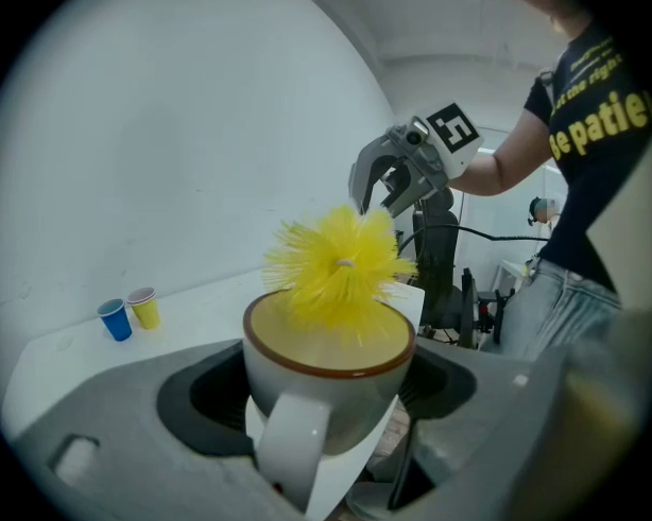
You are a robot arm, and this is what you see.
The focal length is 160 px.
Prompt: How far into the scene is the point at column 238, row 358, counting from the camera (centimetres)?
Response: 6.5 centimeters

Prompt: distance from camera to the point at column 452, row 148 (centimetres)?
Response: 13.3 centimeters

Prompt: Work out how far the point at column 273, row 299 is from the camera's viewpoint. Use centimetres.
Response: 8.3 centimeters

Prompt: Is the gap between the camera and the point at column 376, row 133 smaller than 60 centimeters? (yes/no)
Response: no

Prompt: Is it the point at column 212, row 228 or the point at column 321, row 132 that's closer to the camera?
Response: the point at column 212, row 228

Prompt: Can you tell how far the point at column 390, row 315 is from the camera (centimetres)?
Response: 8.2 centimeters

